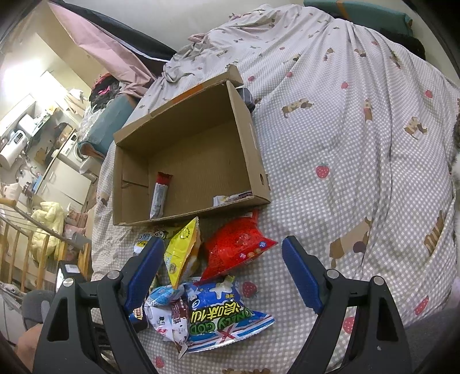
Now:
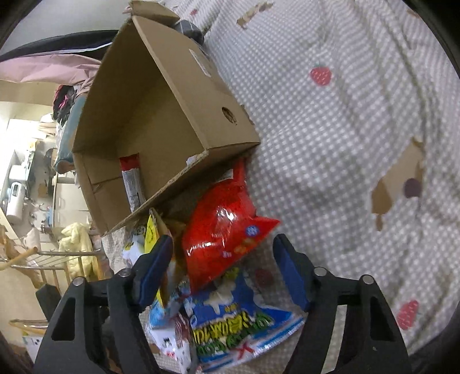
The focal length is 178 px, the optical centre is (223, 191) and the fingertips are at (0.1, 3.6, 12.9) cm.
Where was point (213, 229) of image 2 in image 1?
[237, 241]
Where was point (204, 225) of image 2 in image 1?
[229, 238]
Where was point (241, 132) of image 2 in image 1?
[265, 192]
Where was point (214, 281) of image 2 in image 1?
[222, 276]
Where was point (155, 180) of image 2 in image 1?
[176, 203]
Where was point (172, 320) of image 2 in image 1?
[172, 303]
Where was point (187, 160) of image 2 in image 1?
[215, 197]
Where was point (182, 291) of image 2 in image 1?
[194, 279]
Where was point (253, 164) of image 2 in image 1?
[263, 214]
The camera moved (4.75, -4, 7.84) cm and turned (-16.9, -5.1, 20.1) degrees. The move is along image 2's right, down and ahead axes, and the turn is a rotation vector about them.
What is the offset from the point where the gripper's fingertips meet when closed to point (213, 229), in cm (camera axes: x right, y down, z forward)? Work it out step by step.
In image 1: (237, 241)
Lens distortion: small
With the camera's turn undone = (237, 241) rotated by (16.9, 5.1, -20.1) degrees = (259, 178)
Disparity in y = 178 - 229 = -51 px
Pixels from centre = 178 - 191 = -13 px
Depth = (focal length * move down - pixels from centre * move ahead) / disparity = (178 * (-4) - (-13) * 7.84) / (-51) = (-712 - (-101.92)) / (-51) = -610.08 / (-51) = 12.0 cm
Right of the camera = (x - centre x) * depth / focal length = (213 - 223) * 12.0 / 178 = -0.7 cm
Down from the camera = (y - centre y) * depth / focal length = (229 - 191) * 12.0 / 178 = 2.6 cm
From the fingertips = (right, down, depth) - fingertips = (-0.7, 2.6, 12.0) - (0.1, 3.6, 12.9) = (-0.8, -1.0, -0.9) cm
Between the fingers? maybe
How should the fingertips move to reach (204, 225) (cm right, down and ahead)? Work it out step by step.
In image 1: (229, 238)
Lens distortion: small
With the camera's turn undone = (229, 238) rotated by (16.9, 5.1, -20.1) degrees = (251, 178)
Disparity in x = 251 - 204 = 47 px
Pixels from centre = 251 - 223 = 28 px
Depth = (focal length * move right - pixels from centre * move ahead) / disparity = (178 * 4.75 - 28 * 7.84) / 47 = (845.5 - 219.52) / 47 = 625.98 / 47 = 13.3 cm
Right of the camera = (x - centre x) * depth / focal length = (204 - 223) * 13.3 / 178 = -1.4 cm
Down from the camera = (y - centre y) * depth / focal length = (225 - 191) * 13.3 / 178 = 2.5 cm
From the fingertips = (right, down, depth) - fingertips = (-1.4, 2.5, 13.3) - (0.1, 3.6, 12.9) = (-1.5, -1.1, 0.4) cm
Between the fingers? maybe
